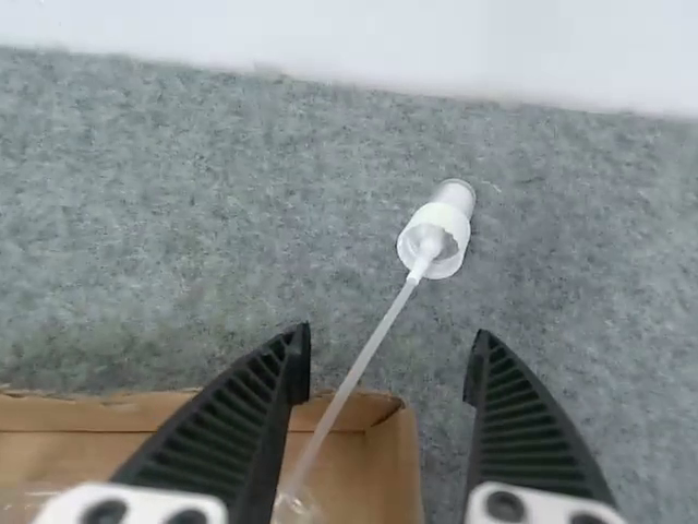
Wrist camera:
estimated depth of the point at (578, 471): 3.3 inches
measured depth of the point at (485, 465): 3.4 inches
the point at (504, 474) camera depth: 3.3 inches
depth to the point at (516, 507): 3.0 inches
3D dist the point at (485, 465) to the point at (578, 471): 0.6 inches
